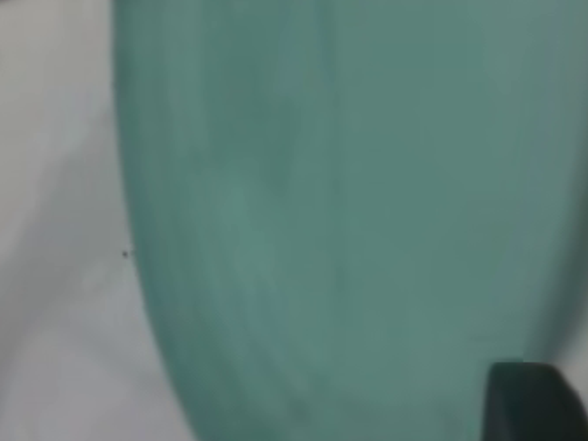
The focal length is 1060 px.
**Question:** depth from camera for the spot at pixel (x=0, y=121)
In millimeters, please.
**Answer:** The depth is 618 mm.

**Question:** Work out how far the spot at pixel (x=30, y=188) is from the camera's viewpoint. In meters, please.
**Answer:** Close to 0.577 m.

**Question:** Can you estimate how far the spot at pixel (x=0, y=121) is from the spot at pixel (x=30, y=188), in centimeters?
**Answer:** Estimated: 6.4 cm.

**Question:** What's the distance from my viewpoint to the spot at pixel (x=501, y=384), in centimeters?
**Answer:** Roughly 12.0 cm from the viewpoint.

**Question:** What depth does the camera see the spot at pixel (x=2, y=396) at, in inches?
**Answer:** About 21.1 in from the camera.

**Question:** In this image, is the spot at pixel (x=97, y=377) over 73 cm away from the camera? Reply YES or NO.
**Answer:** NO.

